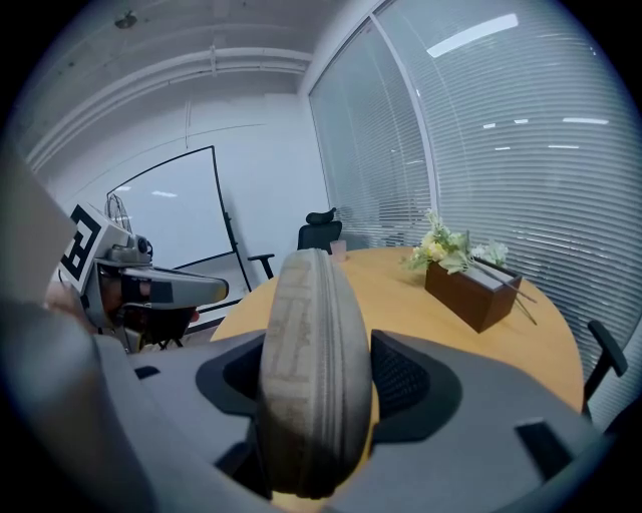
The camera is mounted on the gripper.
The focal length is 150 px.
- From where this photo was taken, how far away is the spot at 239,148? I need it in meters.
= 1.206
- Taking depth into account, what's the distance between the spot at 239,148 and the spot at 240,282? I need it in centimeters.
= 136.7
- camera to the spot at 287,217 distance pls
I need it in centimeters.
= 149.7
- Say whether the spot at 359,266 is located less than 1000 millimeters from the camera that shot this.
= yes
